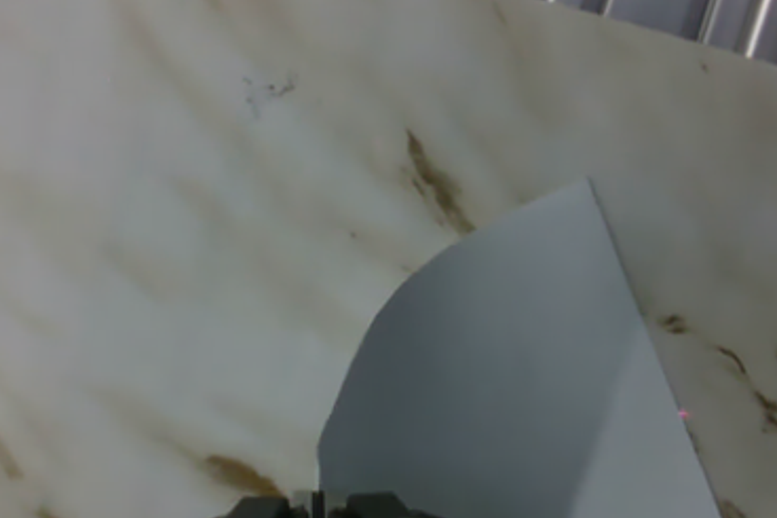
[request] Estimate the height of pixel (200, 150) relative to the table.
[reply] 0.0 cm
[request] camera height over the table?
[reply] 37.9 cm
